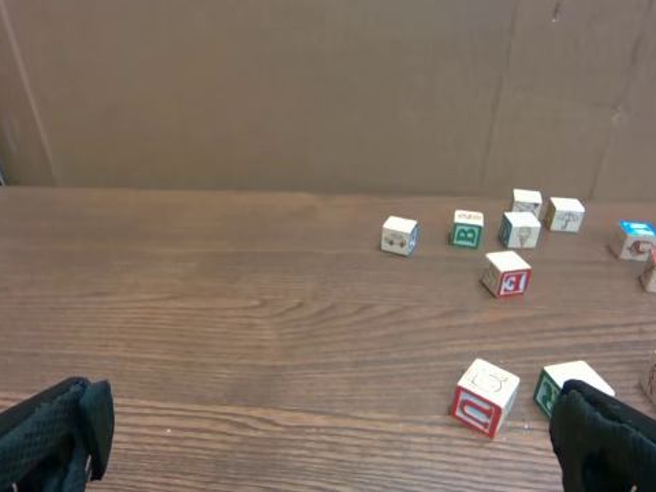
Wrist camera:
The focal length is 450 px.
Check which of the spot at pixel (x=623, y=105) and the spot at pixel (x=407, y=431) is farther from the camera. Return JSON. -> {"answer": "spot at pixel (x=623, y=105)"}
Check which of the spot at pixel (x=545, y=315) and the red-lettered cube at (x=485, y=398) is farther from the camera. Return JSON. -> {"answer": "spot at pixel (x=545, y=315)"}
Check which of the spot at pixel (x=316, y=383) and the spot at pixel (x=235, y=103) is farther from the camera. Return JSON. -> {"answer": "spot at pixel (x=235, y=103)"}
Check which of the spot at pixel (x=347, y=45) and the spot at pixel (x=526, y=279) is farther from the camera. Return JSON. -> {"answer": "spot at pixel (x=347, y=45)"}
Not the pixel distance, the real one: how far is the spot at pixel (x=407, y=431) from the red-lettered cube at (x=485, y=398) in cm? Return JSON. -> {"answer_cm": 5.4}
